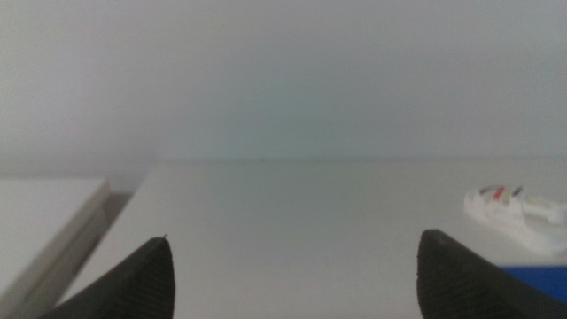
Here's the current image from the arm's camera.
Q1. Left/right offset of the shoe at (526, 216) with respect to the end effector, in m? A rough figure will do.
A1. Right 0.27 m.

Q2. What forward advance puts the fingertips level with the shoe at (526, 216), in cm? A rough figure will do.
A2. 30 cm.

